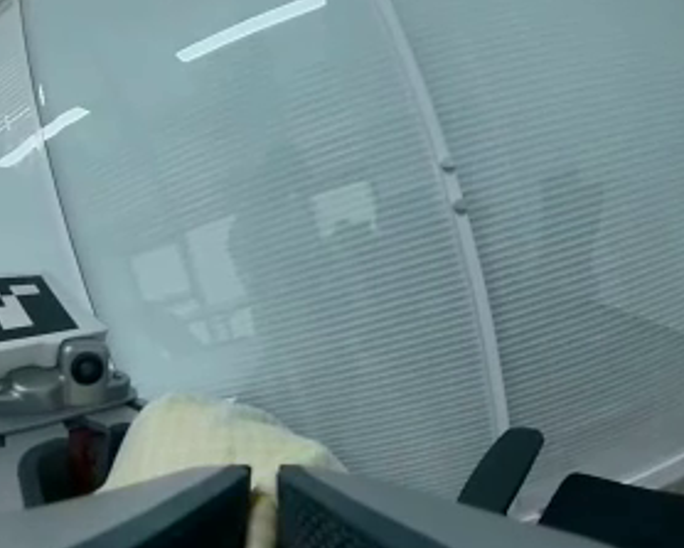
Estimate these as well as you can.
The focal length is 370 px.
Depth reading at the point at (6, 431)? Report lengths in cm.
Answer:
11.3cm
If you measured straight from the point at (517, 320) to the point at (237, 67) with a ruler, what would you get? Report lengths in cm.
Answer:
101.2cm
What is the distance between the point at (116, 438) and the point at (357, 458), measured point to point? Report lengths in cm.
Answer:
99.3cm
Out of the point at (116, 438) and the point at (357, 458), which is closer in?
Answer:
the point at (116, 438)
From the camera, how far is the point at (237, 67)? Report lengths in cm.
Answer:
92.1cm
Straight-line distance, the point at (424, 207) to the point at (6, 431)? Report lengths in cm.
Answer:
93.6cm
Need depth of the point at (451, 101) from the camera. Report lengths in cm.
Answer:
91.4cm
